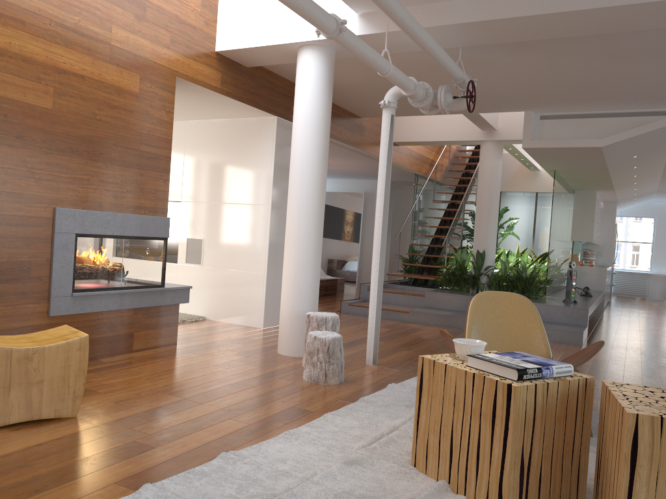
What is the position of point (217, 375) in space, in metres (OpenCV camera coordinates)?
(-0.81, 0.89, 4.06)

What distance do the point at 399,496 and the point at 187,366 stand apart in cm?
238

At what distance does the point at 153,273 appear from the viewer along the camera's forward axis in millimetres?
4717

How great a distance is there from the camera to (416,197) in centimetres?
1046

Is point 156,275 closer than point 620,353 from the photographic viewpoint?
Yes

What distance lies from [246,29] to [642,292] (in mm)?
13745

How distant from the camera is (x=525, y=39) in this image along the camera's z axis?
4.37 metres

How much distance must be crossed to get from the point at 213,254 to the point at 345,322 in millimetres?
1794

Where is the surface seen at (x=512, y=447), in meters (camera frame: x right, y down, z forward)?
(0.67, 0.74, 2.15)

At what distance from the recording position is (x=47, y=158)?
12.5 feet

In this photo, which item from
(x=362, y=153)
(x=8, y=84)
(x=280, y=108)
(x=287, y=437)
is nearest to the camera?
(x=287, y=437)

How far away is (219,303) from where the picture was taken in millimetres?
6466

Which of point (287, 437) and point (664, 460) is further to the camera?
point (287, 437)

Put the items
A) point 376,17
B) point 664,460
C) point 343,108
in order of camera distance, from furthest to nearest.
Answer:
point 343,108, point 376,17, point 664,460

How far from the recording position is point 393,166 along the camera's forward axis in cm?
956

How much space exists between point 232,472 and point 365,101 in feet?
17.6

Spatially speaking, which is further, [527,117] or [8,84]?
[527,117]

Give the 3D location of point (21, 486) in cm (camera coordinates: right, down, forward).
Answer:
(-118, 90, 219)

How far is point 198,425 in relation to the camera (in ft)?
9.85

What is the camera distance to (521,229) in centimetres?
1227

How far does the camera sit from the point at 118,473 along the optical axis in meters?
2.36

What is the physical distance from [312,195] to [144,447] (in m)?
2.67

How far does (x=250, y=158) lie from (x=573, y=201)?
7404 mm
